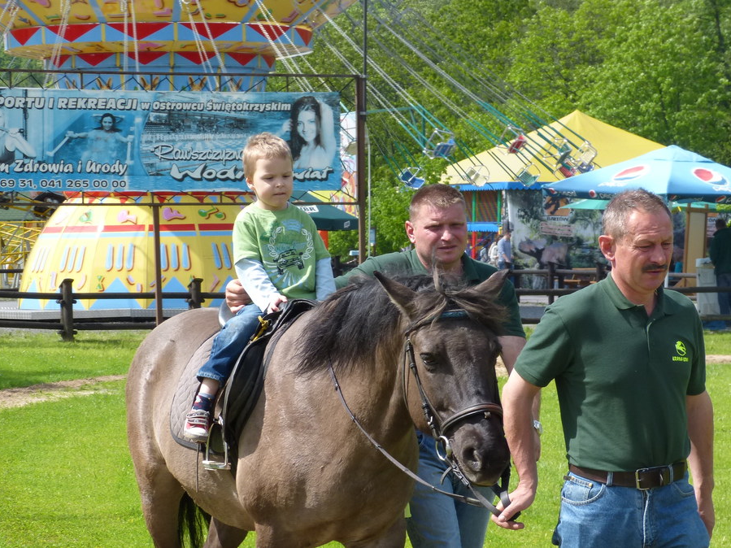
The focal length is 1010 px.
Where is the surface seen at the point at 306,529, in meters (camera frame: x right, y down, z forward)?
(-0.23, 0.98, 3.89)

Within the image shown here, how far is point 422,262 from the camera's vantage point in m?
4.39

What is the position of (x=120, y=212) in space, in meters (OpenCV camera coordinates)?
(-4.93, -1.24, 20.29)

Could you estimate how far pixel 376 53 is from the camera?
42.6 m

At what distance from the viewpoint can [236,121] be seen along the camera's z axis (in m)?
16.1

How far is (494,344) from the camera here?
11.2 ft

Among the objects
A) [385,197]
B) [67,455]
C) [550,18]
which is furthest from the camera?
[550,18]

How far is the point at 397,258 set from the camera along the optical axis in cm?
444

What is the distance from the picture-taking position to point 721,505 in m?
7.41

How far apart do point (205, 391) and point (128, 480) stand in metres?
4.28

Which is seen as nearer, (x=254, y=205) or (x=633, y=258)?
(x=633, y=258)

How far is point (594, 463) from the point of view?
11.5ft

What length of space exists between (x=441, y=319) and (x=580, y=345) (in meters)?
0.50

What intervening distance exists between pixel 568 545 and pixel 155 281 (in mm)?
14399

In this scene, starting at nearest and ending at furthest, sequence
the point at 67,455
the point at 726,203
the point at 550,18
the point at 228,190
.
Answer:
the point at 67,455
the point at 228,190
the point at 726,203
the point at 550,18

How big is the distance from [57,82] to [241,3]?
394cm

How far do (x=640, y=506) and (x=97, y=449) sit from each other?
6.79m

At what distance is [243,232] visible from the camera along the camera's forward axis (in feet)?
14.5

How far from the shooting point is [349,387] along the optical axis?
3.83 m

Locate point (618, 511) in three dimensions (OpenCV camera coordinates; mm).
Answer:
(857, 806, 3455)

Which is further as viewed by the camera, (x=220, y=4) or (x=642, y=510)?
(x=220, y=4)

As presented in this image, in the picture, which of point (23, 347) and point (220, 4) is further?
point (220, 4)

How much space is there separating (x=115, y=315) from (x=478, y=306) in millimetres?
16673
